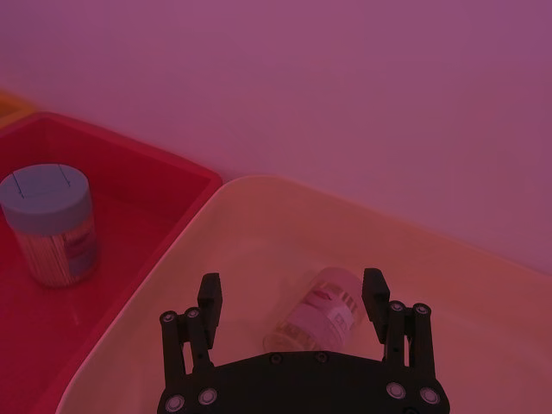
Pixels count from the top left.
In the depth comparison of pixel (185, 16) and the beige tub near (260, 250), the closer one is pixel (185, 16).
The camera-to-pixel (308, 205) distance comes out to 29 cm.
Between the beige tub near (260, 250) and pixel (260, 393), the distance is 22 cm.
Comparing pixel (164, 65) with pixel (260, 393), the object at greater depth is pixel (164, 65).
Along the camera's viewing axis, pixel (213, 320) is 15 cm out.
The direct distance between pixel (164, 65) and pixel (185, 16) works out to 4 cm.
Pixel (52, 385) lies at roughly 15 cm from the camera.
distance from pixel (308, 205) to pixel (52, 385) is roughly 21 cm
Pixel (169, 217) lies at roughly 32 cm from the camera.
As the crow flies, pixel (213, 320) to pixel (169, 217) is 19 cm.
